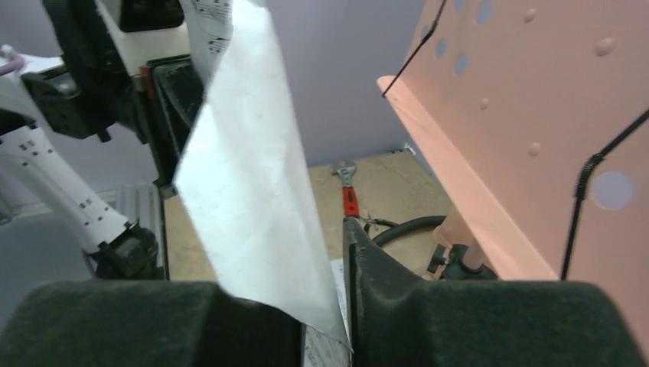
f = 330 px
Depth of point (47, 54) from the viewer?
Depth: 581 millimeters.
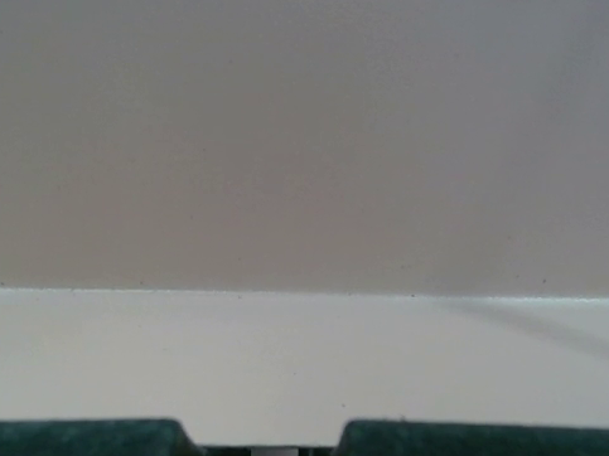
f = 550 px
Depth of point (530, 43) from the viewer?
Depth: 81 millimeters.
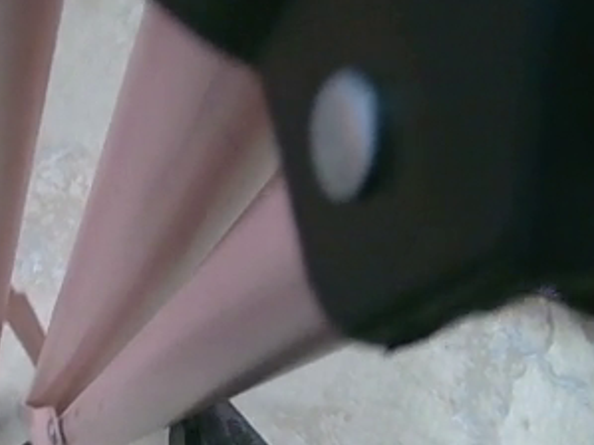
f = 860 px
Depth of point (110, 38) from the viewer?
Depth: 463 millimeters.
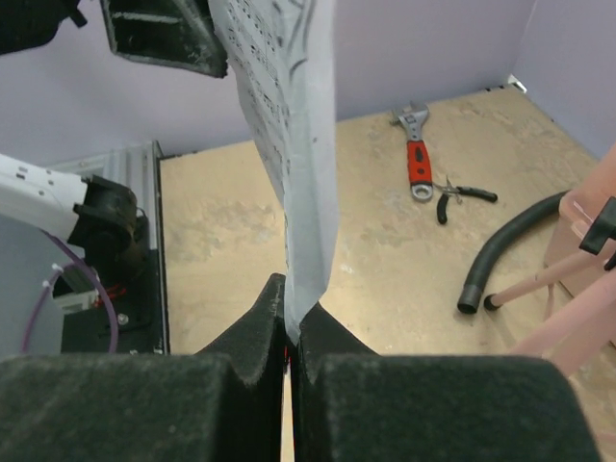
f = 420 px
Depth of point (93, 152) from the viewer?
Depth: 759 millimeters.
